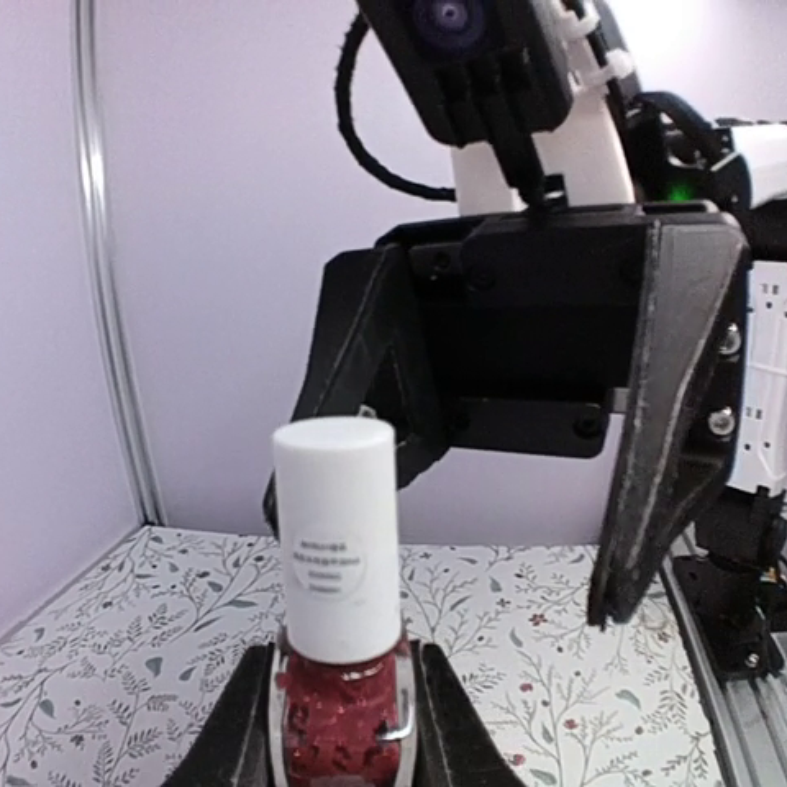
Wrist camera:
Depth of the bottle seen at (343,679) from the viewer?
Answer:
Around 6.6 centimeters.
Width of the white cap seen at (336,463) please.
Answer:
Around 1.5 centimeters.
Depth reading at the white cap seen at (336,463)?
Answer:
Around 6.3 centimeters.
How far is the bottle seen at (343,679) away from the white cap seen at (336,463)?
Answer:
Around 3.0 centimeters.
